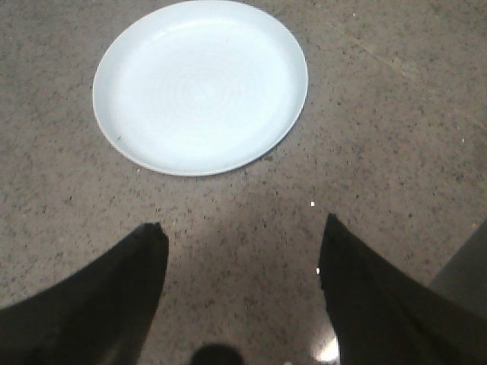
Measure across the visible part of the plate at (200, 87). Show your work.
Real span ≈ 18.2 cm
Edges: (93, 87), (307, 87)
Apparent span = 307 − 93 = 214 px
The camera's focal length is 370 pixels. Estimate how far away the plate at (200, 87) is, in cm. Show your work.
Depth = focal length × real span ÷ apparent span = 370 × 18.2 ÷ 214 = 31.5 cm
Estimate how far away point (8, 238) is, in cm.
29.2
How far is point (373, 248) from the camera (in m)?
0.270
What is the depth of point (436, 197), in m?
0.282
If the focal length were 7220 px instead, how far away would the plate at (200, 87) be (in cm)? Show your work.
Depth = focal length × real span ÷ apparent span = 7220 × 18.2 ÷ 214 = 614.0 cm
